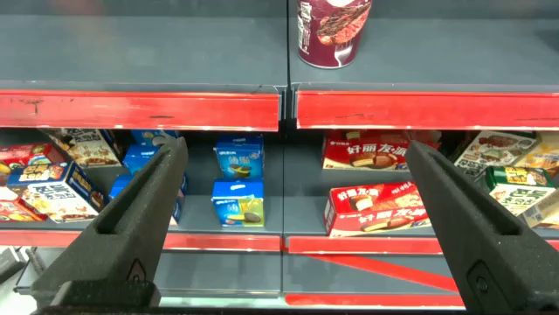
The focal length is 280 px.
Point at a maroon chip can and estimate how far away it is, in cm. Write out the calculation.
Position in the image: (330, 18)
Edge pixels: (299, 34), (361, 34)
Size in pixels = 361 − 299 = 62 px
Real size ≈ 7.5 cm
Distance from the camera = focal length × real size ÷ size in pixels = 280 × 7.5 ÷ 62 = 33.9 cm
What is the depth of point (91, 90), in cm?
32.2
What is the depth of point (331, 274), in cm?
88.3
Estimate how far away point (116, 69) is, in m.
0.337
